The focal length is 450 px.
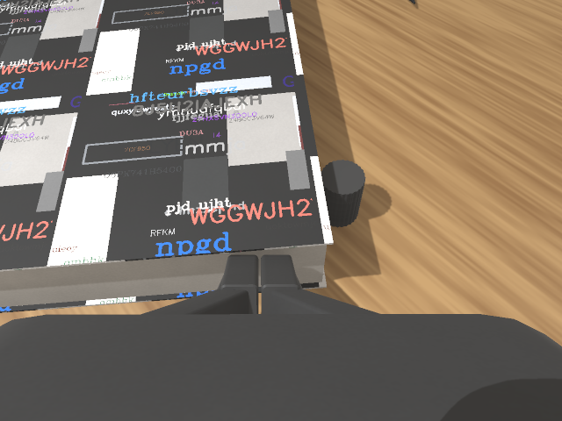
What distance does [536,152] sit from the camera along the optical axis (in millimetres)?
207

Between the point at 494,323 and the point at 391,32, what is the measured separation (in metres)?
0.226

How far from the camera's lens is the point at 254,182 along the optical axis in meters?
0.158

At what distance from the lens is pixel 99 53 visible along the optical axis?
202 mm

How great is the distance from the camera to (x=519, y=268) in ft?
0.576

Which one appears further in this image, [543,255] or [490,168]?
[490,168]

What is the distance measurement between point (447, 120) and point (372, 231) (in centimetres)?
7.4

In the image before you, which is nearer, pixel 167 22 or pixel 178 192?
pixel 178 192

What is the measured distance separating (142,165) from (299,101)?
67mm

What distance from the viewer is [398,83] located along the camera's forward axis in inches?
9.23

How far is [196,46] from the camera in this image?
0.202 meters

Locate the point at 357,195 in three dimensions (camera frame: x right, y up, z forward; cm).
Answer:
(2.9, 0.6, 17.2)

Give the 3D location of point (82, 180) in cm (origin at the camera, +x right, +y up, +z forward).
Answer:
(-7.3, 1.1, 16.0)

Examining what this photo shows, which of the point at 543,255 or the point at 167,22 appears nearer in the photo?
the point at 543,255

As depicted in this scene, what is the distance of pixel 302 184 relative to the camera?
0.157 m

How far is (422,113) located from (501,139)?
0.036m

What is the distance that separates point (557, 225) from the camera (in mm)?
186

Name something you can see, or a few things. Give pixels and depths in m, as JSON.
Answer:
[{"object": "cap", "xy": [342, 191], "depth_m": 0.169}, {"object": "book", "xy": [110, 160], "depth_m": 0.165}]
